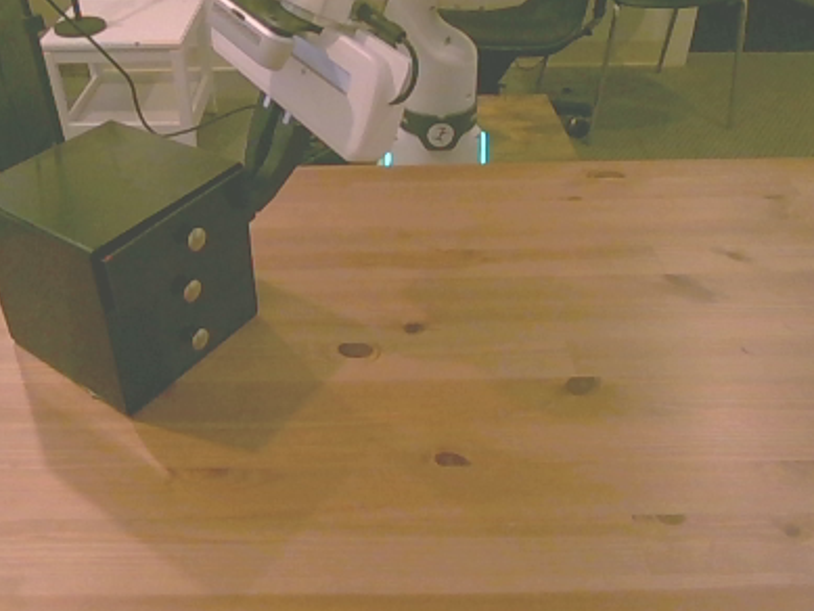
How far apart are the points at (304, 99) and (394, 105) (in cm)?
7.2
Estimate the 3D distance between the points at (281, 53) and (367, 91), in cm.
9.6
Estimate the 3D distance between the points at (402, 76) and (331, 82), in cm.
5.7
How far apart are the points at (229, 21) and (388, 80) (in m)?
0.175
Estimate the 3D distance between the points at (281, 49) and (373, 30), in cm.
8.4
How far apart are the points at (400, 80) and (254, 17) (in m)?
0.155
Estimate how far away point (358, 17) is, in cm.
56.3
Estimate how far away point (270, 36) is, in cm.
62.0
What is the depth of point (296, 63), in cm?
59.6
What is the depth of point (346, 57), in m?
0.556
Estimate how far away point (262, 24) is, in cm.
62.7
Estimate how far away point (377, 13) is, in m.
0.575
